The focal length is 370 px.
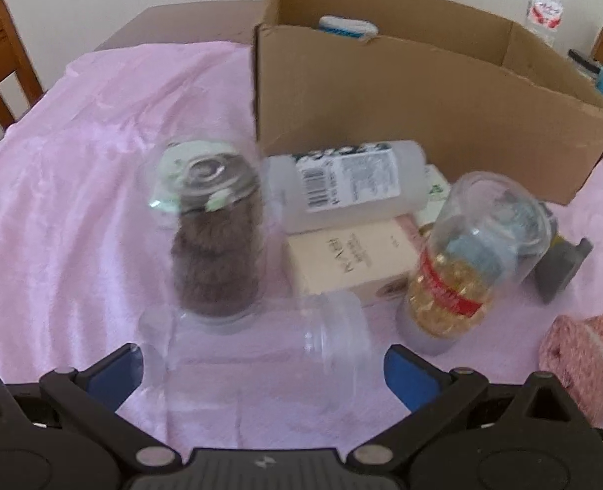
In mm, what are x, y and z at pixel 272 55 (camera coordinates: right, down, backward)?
(-15, -113, -199)

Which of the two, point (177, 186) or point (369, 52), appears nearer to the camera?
point (177, 186)

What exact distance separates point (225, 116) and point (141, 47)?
0.240 metres

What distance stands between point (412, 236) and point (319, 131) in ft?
0.311

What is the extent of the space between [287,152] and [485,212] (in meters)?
0.163

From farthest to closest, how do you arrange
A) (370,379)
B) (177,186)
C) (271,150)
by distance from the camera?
(271,150) → (370,379) → (177,186)

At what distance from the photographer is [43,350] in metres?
0.158

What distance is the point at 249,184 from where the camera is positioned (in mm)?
133

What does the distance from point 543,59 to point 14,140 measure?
546 mm

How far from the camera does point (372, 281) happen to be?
182 mm

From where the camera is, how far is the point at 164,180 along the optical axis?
0.411ft

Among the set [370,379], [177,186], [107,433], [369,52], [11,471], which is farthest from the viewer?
[369,52]

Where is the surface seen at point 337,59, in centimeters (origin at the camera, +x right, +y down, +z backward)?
(2.3, -10.9, -19.8)

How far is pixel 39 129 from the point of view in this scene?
11.14 inches

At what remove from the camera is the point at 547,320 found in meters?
0.199

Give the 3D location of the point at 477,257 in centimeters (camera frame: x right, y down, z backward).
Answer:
(6.4, 0.4, -12.3)

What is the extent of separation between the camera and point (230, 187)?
12.8cm

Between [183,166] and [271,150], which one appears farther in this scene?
[271,150]

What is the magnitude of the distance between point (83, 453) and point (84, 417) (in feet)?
0.050

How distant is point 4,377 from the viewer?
5.57 inches

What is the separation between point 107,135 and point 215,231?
21.6cm

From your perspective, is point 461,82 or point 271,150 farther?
point 271,150

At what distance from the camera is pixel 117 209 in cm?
22.6
